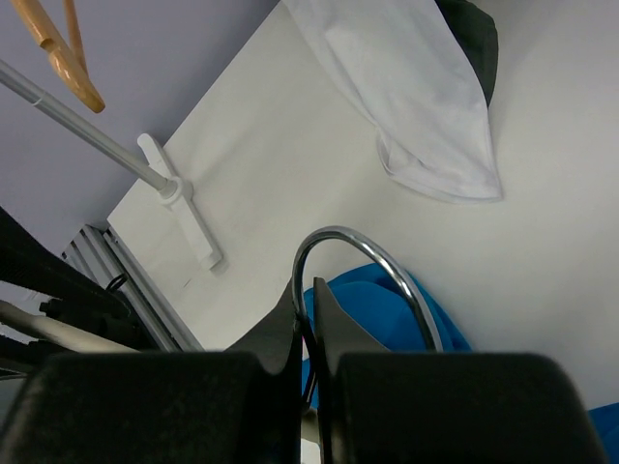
### how about the surface at (255, 169), is it farther than 0.8 metres from the camera
Answer yes or no.
no

### distance the surface at (374, 320) and the surface at (208, 300)
Use a full sentence.
The direct distance between the surface at (374, 320) and the surface at (208, 300) works out to 0.279 metres.

### If I'm looking through this camera, how far away is the surface at (208, 300)? Use a full sentence.
The photo places the surface at (208, 300) at a depth of 0.552 metres.

### Please determine whether the surface at (377, 105) is closer to the camera than the surface at (374, 320). Answer yes or no.
no

